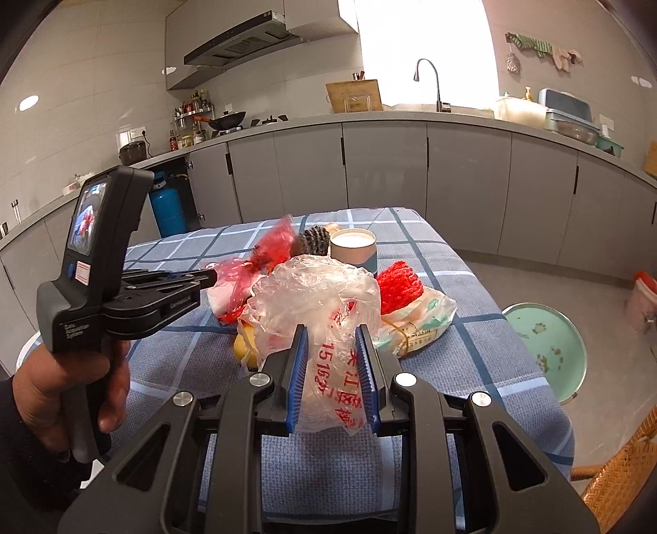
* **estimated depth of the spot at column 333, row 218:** 1.9 ft
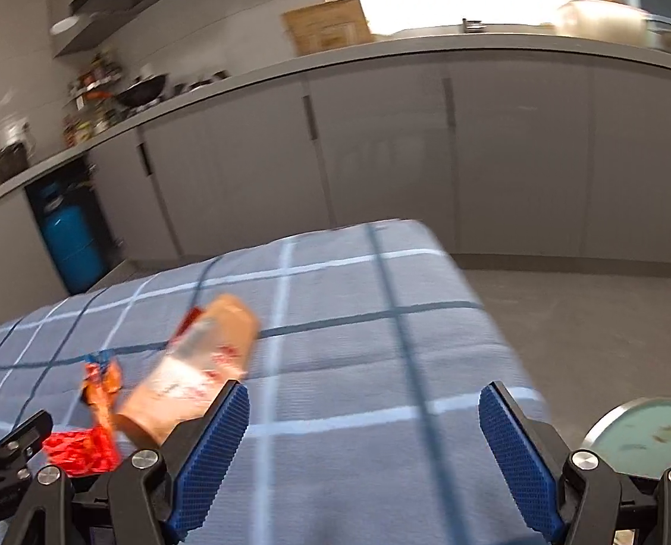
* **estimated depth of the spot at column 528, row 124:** 2.9 ft
